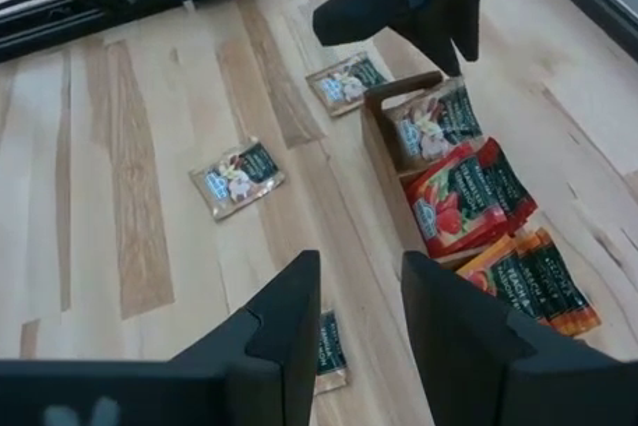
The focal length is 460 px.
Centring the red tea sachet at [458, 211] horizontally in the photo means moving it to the left.
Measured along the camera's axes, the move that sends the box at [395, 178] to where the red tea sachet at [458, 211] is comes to 4.0 cm to the right, 2.5 cm down and 3.1 cm back.
